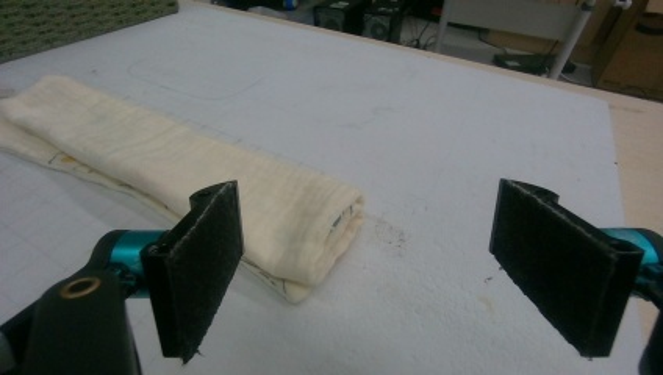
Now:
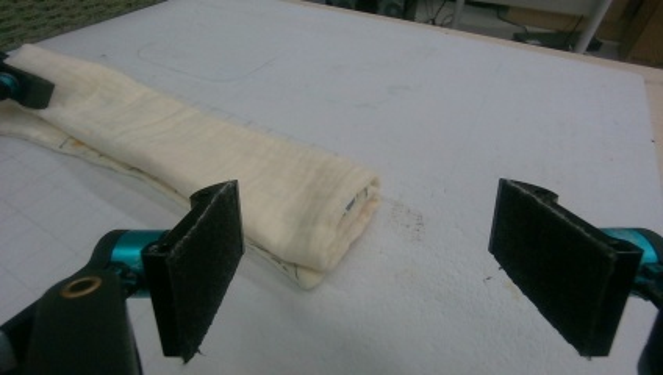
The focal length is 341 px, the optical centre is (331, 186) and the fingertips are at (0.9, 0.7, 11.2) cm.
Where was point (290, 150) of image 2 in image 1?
[278, 168]
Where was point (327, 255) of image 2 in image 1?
[315, 270]
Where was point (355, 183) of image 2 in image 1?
[342, 200]
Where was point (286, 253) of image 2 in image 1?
[276, 269]
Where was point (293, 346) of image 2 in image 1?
[280, 358]
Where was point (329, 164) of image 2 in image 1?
[316, 182]
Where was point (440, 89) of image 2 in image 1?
[422, 111]
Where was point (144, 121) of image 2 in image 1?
[136, 138]
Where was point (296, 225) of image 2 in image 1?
[286, 241]
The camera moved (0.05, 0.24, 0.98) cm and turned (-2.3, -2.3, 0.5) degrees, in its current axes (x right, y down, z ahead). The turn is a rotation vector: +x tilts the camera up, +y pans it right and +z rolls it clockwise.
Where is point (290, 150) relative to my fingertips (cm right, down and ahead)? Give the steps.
Match in image 1: (278, 168)
Lens distortion: small
Without the rotation = (278, 168) rotated by (2.3, 2.3, -0.5) degrees = (292, 155)
Parallax in y = 155 - 150 = 5 px, too small to triangulate
Depth by eye ~ 20.9 cm
Right of the camera = (x - centre x) * depth / focal length = (290 - 331) * 20.9 / 341 = -2.5 cm
Down from the camera = (y - centre y) * depth / focal length = (150 - 186) * 20.9 / 341 = -2.2 cm
Offset = (right, down, depth) - fingertips = (-2.5, -2.2, 20.9) - (0.9, 0.7, 11.2) = (-3.4, -2.9, 9.7) cm
Between the fingers? no
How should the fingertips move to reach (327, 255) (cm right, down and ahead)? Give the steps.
Match in image 1: (315, 270)
Lens distortion: small
Without the rotation = (315, 270) rotated by (2.3, 2.3, -0.5) degrees = (329, 256)
Parallax in x = 329 - 327 = 2 px, too small to triangulate
Depth by eye ~ 15.4 cm
Right of the camera = (x - centre x) * depth / focal length = (327 - 331) * 15.4 / 341 = -0.2 cm
Down from the camera = (y - centre y) * depth / focal length = (255 - 186) * 15.4 / 341 = 3.1 cm
Offset = (right, down, depth) - fingertips = (-0.2, 3.1, 15.4) - (0.9, 0.7, 11.2) = (-1.1, 2.4, 4.2) cm
Between the fingers? no
